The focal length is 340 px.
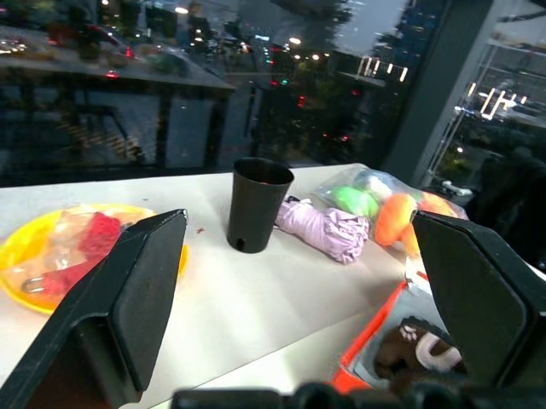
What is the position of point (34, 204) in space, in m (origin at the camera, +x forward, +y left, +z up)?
(0.435, 0.312, 0.000)

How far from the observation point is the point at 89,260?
0.324m

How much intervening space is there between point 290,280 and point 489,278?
365 millimetres

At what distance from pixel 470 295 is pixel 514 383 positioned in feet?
0.059

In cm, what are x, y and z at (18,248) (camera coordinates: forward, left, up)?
(32.5, 24.9, -4.3)

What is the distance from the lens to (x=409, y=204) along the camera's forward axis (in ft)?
1.773

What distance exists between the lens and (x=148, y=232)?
7.8 cm

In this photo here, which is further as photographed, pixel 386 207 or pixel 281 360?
pixel 386 207

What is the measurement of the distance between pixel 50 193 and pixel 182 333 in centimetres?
29.9

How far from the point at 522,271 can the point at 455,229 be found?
1.9cm

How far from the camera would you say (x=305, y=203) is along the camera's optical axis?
1.683 feet

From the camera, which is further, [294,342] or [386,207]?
[386,207]

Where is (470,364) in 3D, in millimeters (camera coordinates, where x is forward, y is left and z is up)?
(76, -45, -37)

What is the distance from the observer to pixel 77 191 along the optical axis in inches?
19.18

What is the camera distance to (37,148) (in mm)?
858

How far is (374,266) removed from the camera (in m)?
0.497

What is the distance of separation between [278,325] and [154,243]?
302 mm

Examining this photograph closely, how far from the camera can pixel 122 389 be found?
0.067 metres

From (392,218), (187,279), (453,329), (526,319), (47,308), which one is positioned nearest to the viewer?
(526,319)

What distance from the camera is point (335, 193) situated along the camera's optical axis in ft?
1.915

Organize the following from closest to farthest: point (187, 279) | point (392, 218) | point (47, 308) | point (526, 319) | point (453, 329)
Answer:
point (526, 319) → point (453, 329) → point (47, 308) → point (187, 279) → point (392, 218)

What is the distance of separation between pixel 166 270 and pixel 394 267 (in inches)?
18.68

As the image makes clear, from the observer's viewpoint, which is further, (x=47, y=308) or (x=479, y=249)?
(x=47, y=308)
